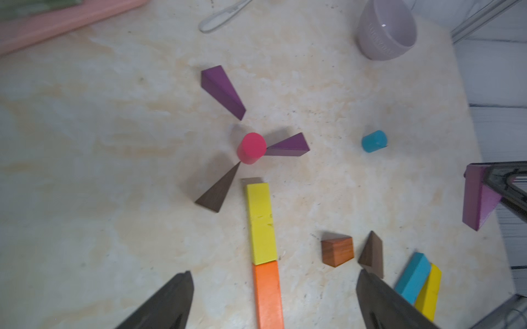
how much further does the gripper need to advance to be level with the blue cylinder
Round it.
about 23 cm
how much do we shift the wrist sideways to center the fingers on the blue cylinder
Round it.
right: 17 cm
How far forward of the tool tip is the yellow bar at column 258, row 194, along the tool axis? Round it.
about 13 cm
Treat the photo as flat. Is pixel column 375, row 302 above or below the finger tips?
below
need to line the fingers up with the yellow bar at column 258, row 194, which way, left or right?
left
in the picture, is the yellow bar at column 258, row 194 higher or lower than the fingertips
higher
